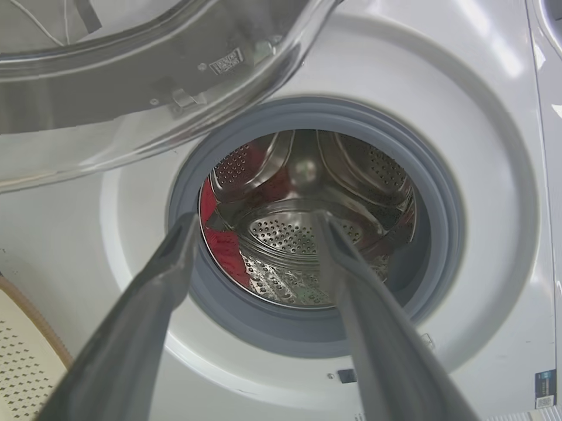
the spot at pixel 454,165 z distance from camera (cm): 30.2
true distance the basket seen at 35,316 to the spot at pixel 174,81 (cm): 35.5
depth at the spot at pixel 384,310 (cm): 6.9
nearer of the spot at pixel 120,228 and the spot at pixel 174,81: spot at pixel 174,81
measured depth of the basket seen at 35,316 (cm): 34.8
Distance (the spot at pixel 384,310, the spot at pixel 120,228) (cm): 39.0
